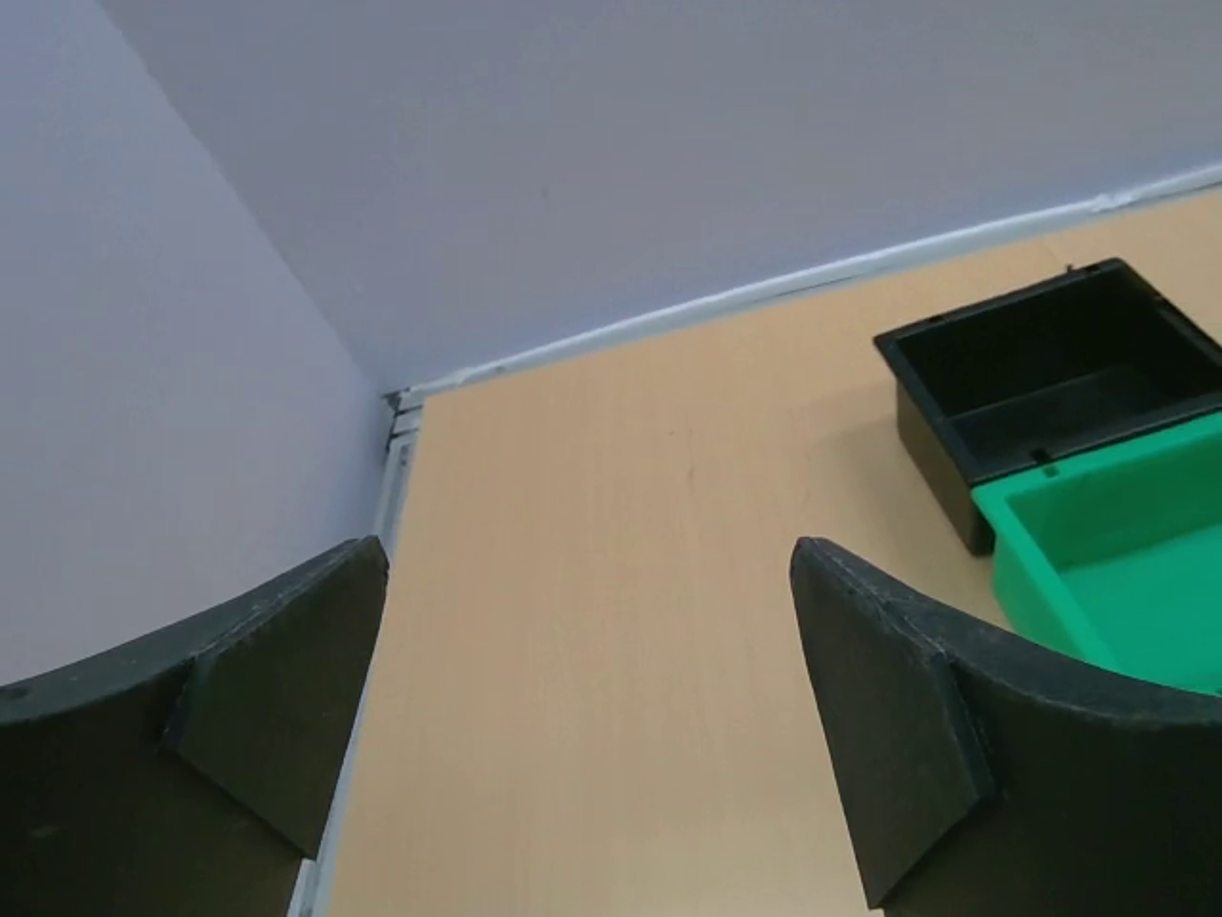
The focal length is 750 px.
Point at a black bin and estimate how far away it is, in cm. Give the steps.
Pixel: (1079, 362)
Edges: (912, 457), (1164, 298)
Size in the image = √((1164 − 912)² + (457 − 298)²) = 298 px
True size ≈ 15.9 cm
Depth = focal length × true size / size in the image = 750 × 15.9 / 298 = 40.0 cm
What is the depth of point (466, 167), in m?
0.541
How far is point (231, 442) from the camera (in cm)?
47.4
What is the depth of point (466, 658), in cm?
45.2
